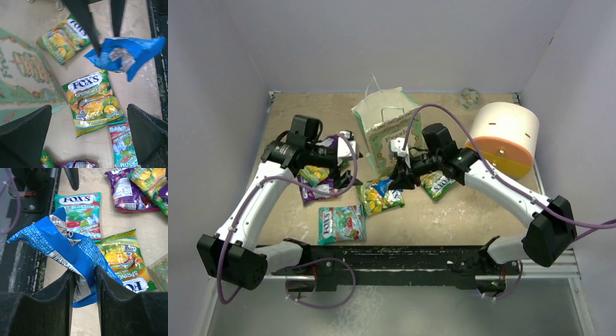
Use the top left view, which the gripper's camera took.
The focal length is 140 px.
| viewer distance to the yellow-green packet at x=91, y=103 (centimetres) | 35.9 |
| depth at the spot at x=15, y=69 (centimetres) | 27.6 |
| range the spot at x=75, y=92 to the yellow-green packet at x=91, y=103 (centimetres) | 5.6 |
